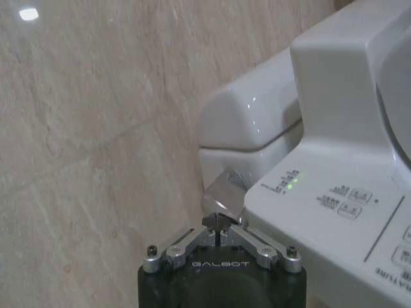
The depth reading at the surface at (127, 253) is 50.3 cm.
